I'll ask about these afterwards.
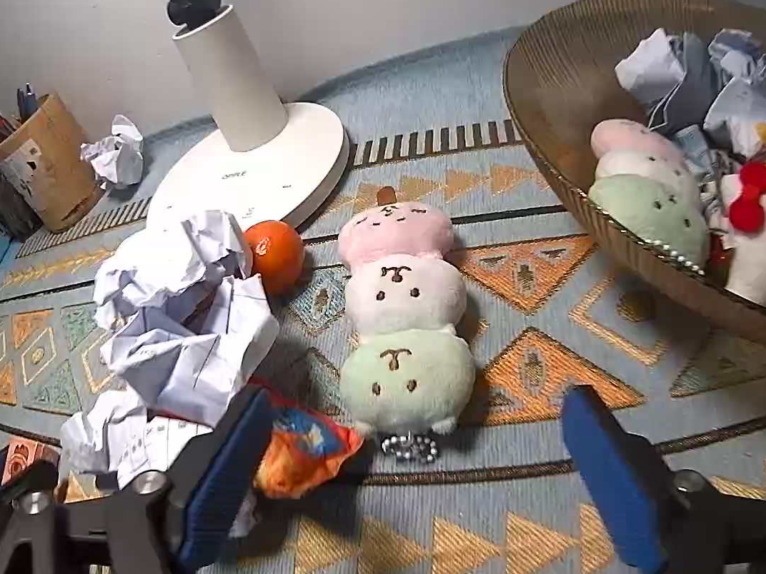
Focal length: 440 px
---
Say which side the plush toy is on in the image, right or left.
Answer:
right
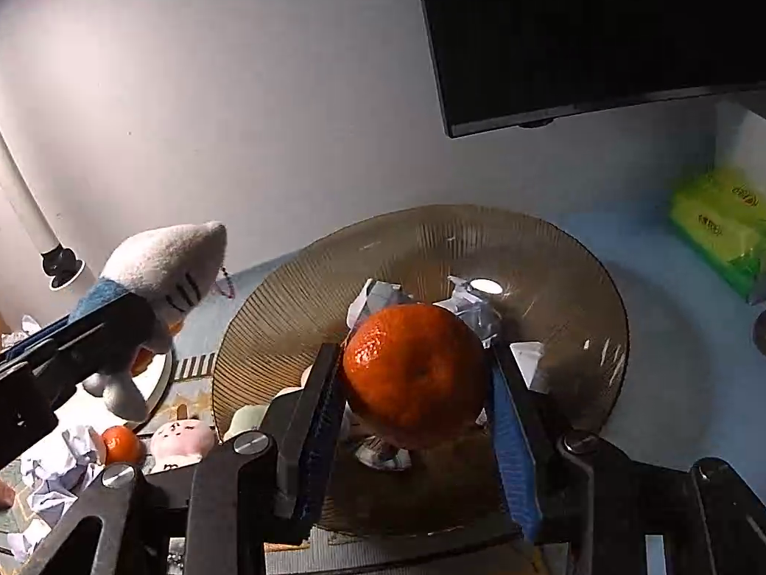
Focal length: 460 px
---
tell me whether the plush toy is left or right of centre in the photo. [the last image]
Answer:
left
